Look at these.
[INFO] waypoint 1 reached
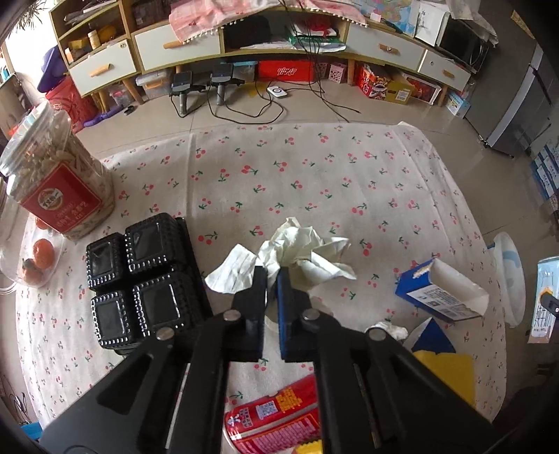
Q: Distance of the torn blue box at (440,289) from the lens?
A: roughly 12.2 centimeters
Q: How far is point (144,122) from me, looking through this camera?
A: roughly 78.1 centimeters
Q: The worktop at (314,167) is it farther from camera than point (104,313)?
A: yes
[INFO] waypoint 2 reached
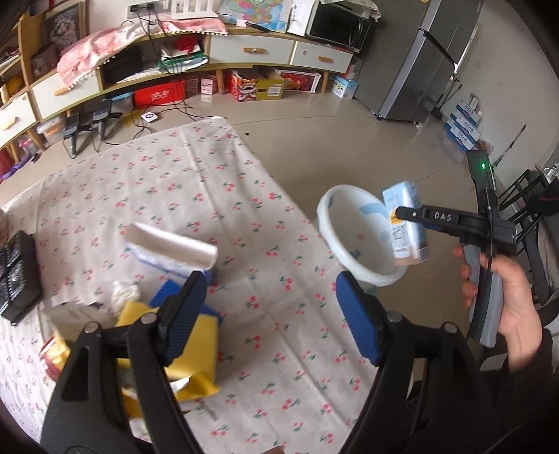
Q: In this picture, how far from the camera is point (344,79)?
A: roughly 127.8 centimeters
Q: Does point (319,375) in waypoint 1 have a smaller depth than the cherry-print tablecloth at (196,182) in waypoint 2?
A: yes
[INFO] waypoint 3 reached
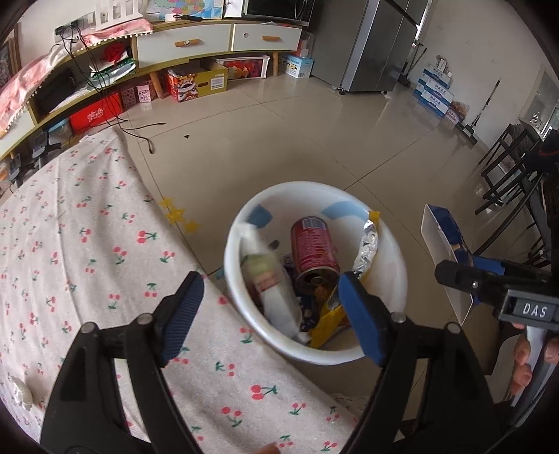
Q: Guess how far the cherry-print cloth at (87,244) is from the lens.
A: roughly 13.8 centimeters
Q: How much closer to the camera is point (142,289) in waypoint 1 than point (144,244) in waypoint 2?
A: 3.4 centimeters
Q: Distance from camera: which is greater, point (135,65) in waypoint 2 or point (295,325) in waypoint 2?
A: point (135,65) in waypoint 2
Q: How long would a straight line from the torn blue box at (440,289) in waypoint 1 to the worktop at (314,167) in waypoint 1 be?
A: roughly 18.2 centimeters
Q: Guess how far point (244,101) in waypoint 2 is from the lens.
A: roughly 103.7 centimeters
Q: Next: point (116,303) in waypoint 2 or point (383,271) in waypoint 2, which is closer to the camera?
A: point (116,303) in waypoint 2
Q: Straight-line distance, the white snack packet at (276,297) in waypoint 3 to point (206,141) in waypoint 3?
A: roughly 68.4 centimeters
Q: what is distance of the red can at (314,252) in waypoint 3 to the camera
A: roughly 22.2 centimeters
